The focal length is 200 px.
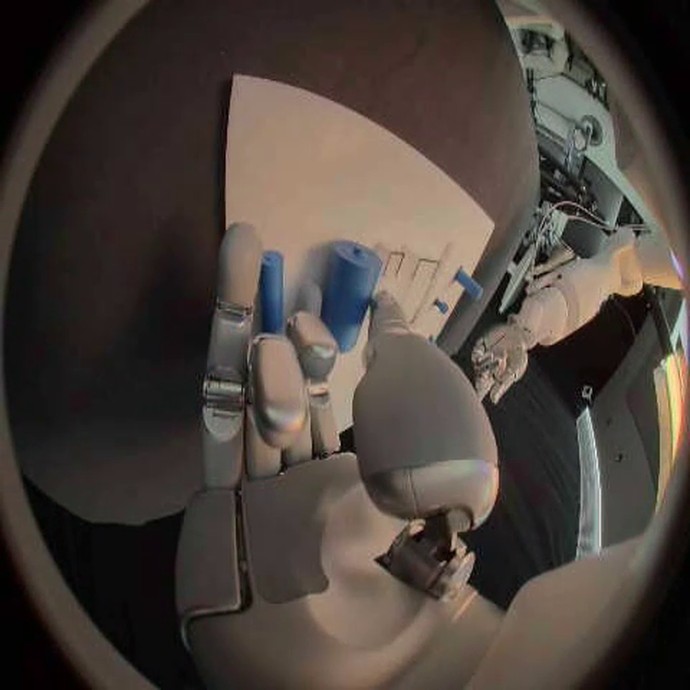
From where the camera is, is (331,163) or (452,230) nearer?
(331,163)

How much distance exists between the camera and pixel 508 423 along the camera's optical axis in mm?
1033

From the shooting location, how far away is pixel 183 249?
0.228 feet

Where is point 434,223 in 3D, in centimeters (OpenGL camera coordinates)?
(9.0, 9.2, -15.9)

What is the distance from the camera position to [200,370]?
114mm

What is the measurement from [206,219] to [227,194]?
14 mm

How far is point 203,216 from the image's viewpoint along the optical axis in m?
0.068

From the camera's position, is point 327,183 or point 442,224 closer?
point 327,183

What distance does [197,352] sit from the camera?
105mm

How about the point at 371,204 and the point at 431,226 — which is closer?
the point at 371,204

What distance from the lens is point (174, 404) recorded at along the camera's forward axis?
4.34 inches

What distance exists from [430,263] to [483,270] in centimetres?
27.1

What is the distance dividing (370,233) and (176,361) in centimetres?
14.6

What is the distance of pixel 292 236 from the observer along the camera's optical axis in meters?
0.097

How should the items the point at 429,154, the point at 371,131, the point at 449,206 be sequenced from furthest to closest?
the point at 449,206 > the point at 429,154 > the point at 371,131

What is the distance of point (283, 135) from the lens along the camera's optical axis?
0.065m

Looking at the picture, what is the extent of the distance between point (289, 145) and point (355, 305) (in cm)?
8.0

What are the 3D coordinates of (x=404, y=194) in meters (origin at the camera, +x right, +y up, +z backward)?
(0.047, 0.087, -0.121)

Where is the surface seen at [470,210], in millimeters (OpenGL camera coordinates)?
(158, 130, -184)

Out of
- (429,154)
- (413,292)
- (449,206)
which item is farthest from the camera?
(413,292)

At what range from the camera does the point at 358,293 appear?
11.5cm

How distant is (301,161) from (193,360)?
11.4 centimetres

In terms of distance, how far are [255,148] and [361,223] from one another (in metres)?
0.075
